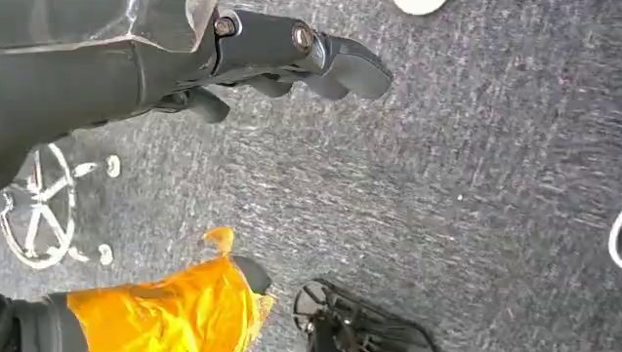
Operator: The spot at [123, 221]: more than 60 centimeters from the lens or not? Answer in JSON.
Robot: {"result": true}
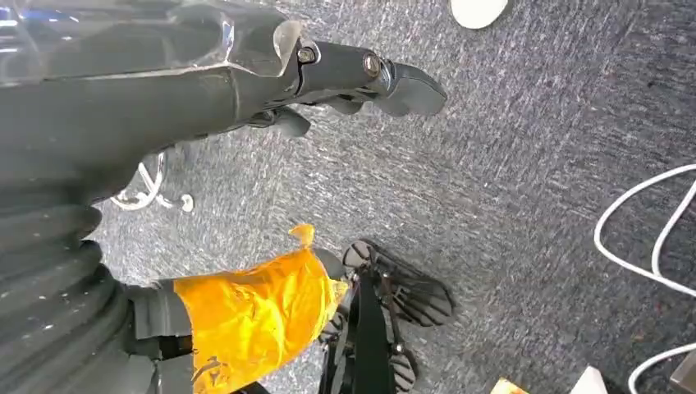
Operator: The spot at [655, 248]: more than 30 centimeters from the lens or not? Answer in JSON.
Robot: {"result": true}
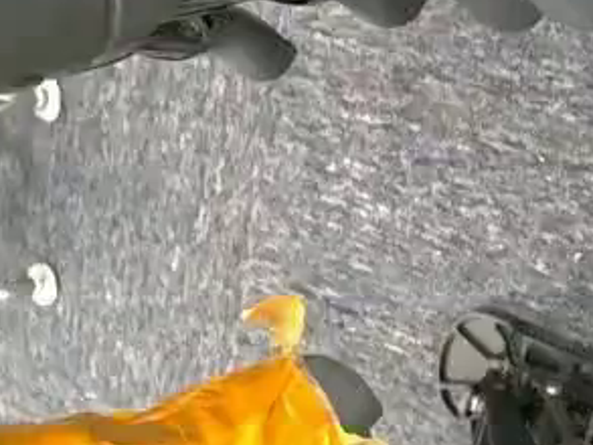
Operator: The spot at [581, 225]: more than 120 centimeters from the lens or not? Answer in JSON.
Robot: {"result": false}
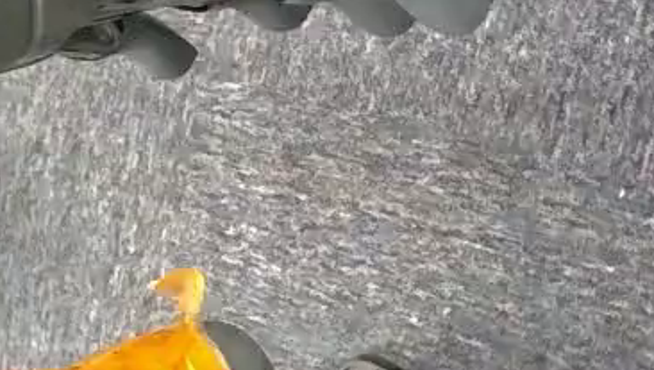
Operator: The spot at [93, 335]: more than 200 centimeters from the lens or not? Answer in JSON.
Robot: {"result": false}
